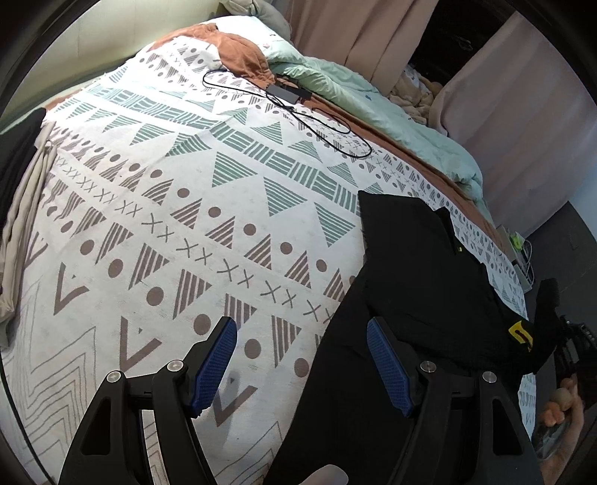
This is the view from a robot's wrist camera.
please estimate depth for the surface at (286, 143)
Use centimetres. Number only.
38.4
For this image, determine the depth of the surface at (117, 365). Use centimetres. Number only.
11.7
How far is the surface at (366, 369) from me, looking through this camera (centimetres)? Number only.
18.5
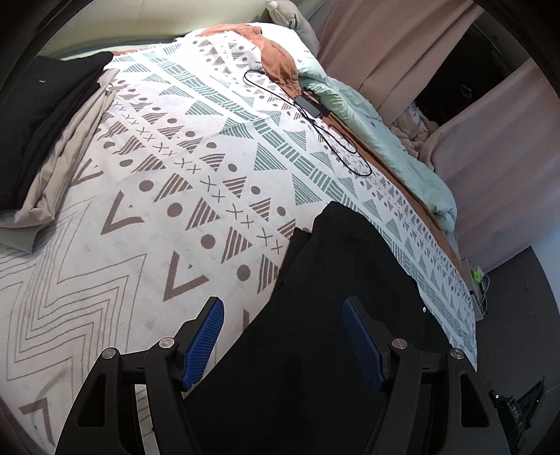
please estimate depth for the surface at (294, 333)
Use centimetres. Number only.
18.4
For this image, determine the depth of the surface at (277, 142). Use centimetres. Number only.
39.0
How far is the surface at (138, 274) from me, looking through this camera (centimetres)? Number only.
14.7
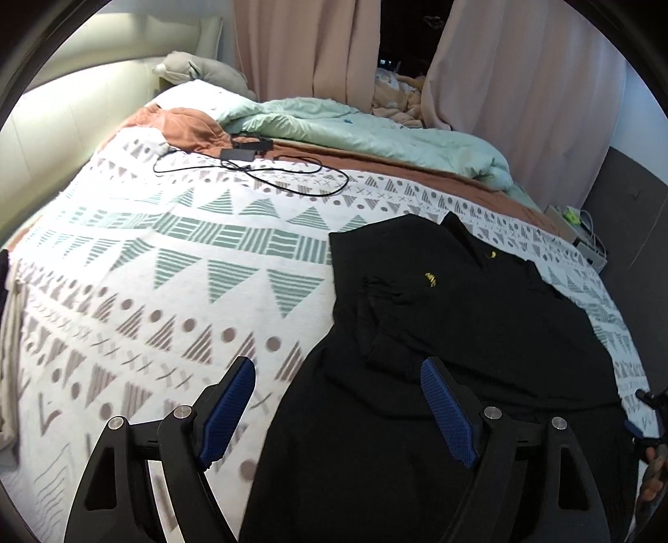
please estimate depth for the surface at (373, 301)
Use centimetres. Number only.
25.4
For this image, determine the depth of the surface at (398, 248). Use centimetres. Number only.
33.6
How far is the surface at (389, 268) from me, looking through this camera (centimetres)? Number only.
30.6
